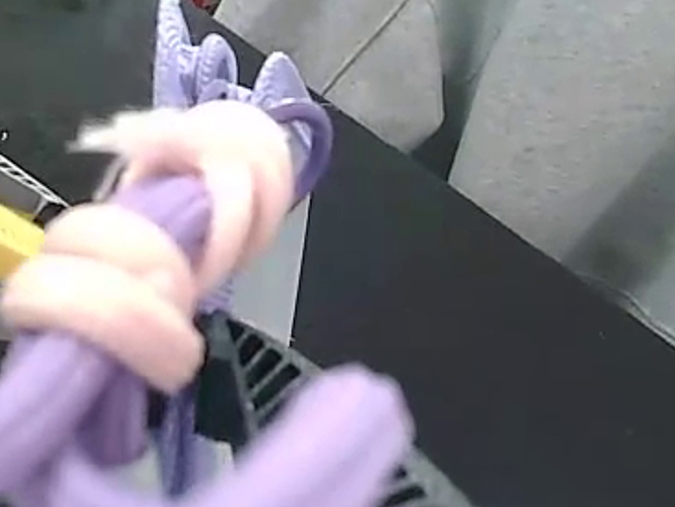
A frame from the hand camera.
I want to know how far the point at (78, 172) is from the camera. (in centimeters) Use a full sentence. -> From the viewpoint of this photo, the point at (78, 172) is 46.4 centimeters away.
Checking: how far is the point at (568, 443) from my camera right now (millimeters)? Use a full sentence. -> From the viewpoint of this photo, the point at (568, 443) is 425 millimeters away.
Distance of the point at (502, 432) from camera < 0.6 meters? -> Yes.
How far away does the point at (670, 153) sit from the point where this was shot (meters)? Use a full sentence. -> The distance between the lens and the point at (670, 153) is 0.694 meters.
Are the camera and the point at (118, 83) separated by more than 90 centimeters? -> No.
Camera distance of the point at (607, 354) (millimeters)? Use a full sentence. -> In this image, the depth of the point at (607, 354) is roughly 491 millimeters.
